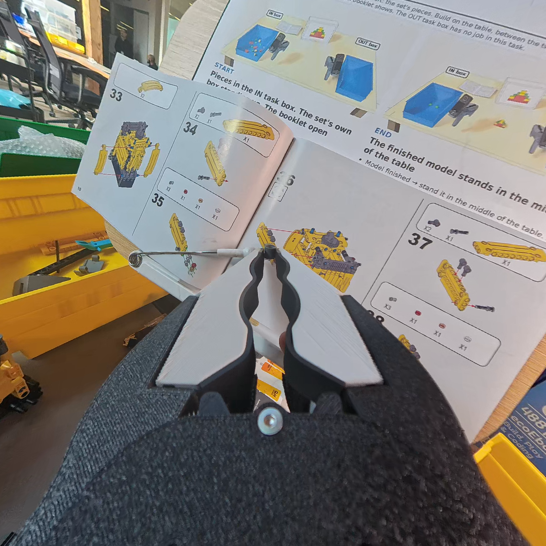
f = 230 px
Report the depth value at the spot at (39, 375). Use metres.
Somewhere near 0.235 metres.

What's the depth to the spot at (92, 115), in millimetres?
Maybe 2804 millimetres.

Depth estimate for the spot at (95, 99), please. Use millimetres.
Approximately 2610 millimetres.

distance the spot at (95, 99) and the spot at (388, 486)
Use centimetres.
roughly 385.2 centimetres

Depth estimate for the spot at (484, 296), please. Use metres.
It's 0.135 metres away.

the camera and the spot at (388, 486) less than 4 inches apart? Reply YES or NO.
YES.

